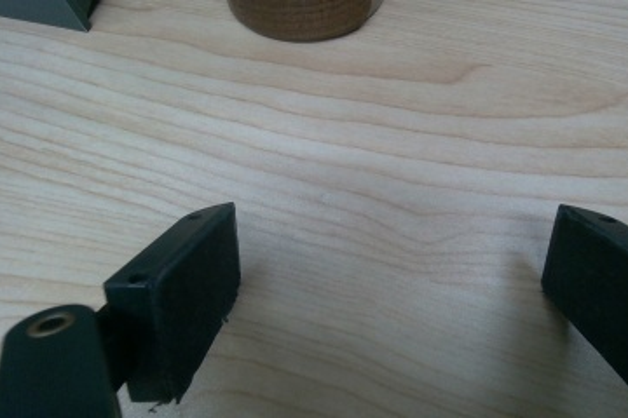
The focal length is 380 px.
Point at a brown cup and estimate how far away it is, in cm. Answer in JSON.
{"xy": [300, 21], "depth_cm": 13.6}
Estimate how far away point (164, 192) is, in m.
0.115
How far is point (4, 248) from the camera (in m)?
0.107
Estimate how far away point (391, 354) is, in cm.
9.3
